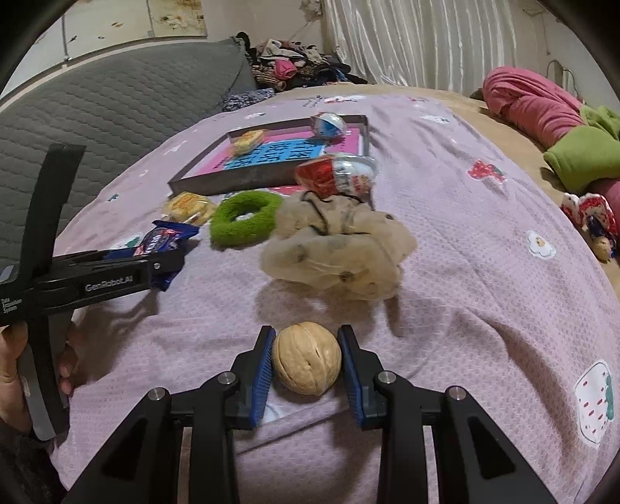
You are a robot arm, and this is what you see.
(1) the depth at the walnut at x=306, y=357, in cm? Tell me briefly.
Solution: From where the picture was taken, the walnut at x=306, y=357 is about 9 centimeters away.
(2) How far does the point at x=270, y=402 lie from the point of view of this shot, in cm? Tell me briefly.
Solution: In camera coordinates, the point at x=270, y=402 has a depth of 11 centimeters.
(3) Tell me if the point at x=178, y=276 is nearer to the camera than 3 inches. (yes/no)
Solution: no
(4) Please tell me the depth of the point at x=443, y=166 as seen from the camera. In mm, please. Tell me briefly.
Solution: Measured from the camera, the point at x=443, y=166 is 254 millimeters away.
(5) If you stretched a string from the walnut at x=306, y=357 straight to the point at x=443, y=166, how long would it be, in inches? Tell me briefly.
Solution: The walnut at x=306, y=357 and the point at x=443, y=166 are 12 inches apart.
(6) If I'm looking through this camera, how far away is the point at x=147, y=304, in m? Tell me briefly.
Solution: Along the camera's viewing axis, the point at x=147, y=304 is 0.17 meters out.
